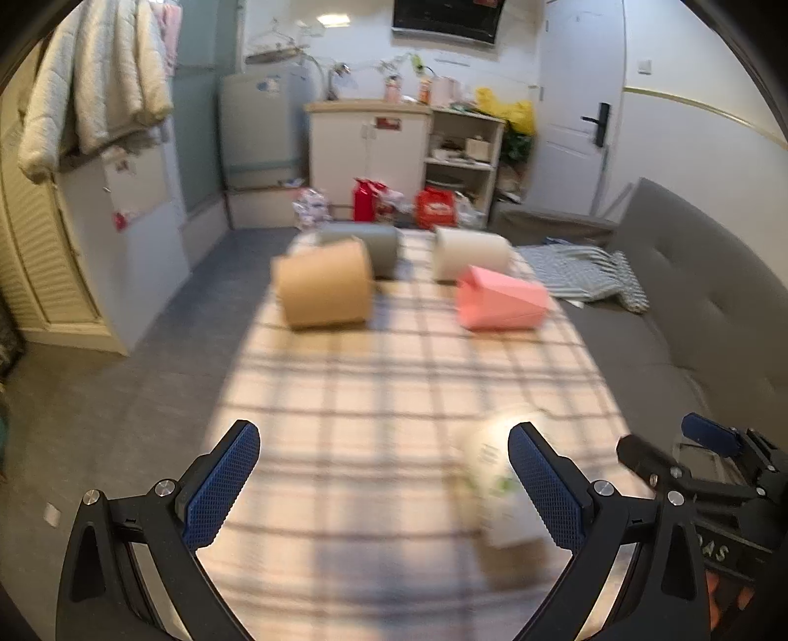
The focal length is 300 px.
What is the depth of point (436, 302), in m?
0.369
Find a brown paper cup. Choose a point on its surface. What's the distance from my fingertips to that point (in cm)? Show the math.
Where the fingertips would meet: pixel (381, 416), depth ≈ 13.1 cm
Brown paper cup: pixel (324, 286), depth ≈ 27.5 cm
Forward = object depth - fingertip depth = 27.5 - 13.1 = 14.4 cm
Right of the fingertips ≈ -5.3 cm
Down from the fingertips ≈ -8.2 cm
Distance = √(forward² + right² + down²) = √(14.4² + (-5.3)² + (-8.2)²) = 17.4 cm
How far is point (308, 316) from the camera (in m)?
0.291
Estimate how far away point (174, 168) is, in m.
1.064
